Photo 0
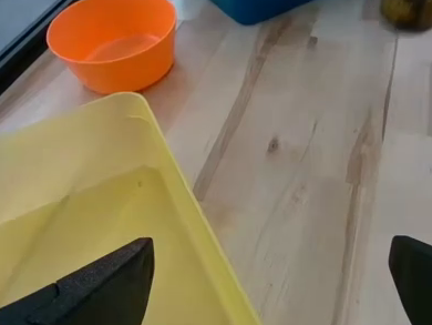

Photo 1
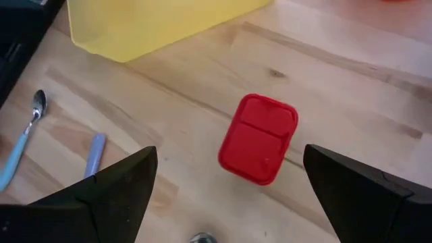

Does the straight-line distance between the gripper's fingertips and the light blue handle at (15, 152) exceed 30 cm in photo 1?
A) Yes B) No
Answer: A) Yes
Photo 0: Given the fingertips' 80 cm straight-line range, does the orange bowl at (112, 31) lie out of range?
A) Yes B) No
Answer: B) No
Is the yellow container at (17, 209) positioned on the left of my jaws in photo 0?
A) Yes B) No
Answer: A) Yes
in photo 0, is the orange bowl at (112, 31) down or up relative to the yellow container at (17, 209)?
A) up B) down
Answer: A) up
